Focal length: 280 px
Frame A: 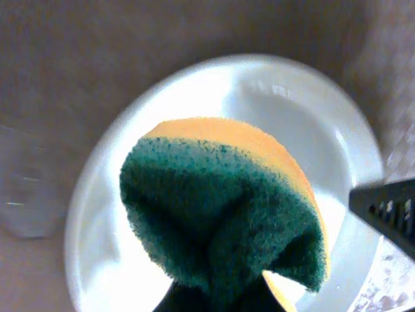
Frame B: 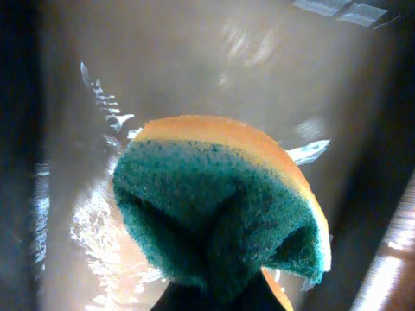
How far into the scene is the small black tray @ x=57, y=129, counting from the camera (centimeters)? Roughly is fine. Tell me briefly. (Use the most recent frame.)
Estimated at 14 cm.
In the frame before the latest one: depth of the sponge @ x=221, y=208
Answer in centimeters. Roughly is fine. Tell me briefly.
Estimated at 7 cm.
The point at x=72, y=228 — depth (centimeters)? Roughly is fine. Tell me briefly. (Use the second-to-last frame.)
It's about 15 cm away.
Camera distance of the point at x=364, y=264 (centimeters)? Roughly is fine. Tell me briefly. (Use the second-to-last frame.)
It's roughly 21 cm from the lens.
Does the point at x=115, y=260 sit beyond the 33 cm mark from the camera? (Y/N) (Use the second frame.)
N.
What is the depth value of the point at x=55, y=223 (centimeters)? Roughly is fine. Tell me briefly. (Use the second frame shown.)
Depth: 16 cm.
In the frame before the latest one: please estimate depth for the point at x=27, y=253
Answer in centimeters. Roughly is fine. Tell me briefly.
14 cm or so.
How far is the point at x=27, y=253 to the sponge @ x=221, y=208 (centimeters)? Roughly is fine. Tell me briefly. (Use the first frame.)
approx 13 cm
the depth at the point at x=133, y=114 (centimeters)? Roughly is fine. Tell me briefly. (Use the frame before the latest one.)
15 cm or so.
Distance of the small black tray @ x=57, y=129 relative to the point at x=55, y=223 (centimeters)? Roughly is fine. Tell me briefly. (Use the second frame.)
Around 6 cm.
